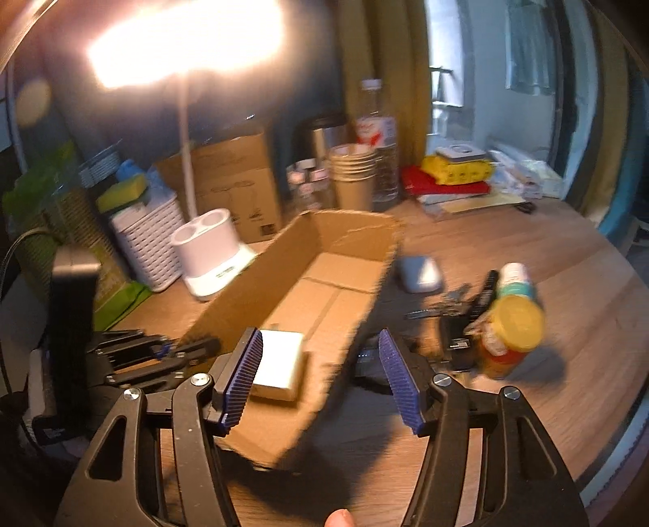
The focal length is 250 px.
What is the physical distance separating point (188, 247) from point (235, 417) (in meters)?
0.276

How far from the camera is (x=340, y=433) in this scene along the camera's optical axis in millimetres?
171

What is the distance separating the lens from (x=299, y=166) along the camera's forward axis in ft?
1.196

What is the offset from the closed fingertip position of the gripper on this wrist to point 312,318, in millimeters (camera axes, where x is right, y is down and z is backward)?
(-10, 21, -135)

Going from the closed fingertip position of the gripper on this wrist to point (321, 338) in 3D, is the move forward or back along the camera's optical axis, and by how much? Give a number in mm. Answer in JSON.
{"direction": "forward", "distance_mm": 114}

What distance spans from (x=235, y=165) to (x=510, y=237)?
0.436m

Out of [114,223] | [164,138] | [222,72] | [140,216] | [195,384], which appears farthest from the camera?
[164,138]

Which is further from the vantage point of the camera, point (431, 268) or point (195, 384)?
point (431, 268)

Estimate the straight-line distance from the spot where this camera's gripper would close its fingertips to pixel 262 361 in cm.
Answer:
9.5

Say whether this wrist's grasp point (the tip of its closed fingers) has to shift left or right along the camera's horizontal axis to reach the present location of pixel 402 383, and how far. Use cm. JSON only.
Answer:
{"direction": "right", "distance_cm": 2.8}

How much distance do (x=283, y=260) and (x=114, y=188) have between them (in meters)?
0.250

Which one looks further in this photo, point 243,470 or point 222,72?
point 222,72

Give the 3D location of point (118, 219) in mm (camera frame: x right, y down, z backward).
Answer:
(-252, -56, -233)

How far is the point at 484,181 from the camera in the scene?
0.398 metres

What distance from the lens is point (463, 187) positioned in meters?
0.397

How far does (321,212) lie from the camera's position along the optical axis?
0.312 m

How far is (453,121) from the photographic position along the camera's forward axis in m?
1.720

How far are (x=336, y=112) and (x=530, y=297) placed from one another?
400mm

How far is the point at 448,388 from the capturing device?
68mm

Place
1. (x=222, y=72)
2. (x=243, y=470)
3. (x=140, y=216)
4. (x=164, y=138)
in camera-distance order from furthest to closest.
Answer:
(x=164, y=138)
(x=222, y=72)
(x=140, y=216)
(x=243, y=470)

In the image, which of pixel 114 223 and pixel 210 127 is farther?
pixel 210 127

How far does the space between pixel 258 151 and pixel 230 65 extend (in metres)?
0.188

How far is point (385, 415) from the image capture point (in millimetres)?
178

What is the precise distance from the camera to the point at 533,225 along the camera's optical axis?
0.336m

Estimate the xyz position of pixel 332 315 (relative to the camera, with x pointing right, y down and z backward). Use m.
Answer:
(0.012, 0.054, -0.264)

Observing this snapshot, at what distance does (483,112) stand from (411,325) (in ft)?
7.962

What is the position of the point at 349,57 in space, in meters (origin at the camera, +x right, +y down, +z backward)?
(0.047, -0.344, -0.307)
